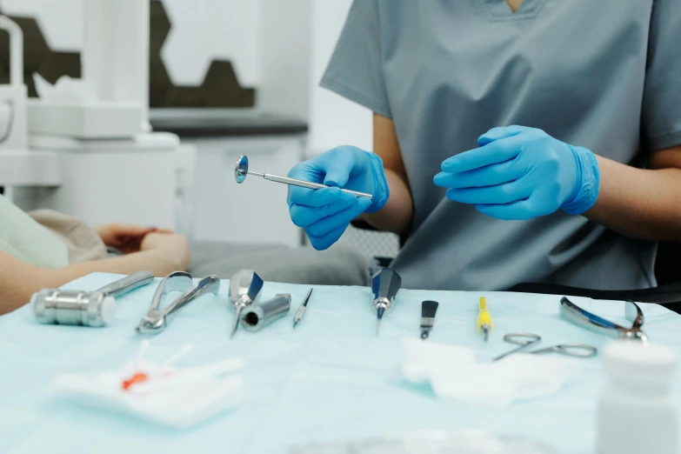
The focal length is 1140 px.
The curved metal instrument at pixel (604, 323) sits 1.12 meters from the camera.
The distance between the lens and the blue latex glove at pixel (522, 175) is 1.31 meters.
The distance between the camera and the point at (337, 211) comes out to 1.39 meters.
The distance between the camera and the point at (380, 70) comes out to 1.69 meters.
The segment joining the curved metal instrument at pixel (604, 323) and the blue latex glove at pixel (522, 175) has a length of 0.25 meters.
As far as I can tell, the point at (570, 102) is 1.51 meters from the camera.
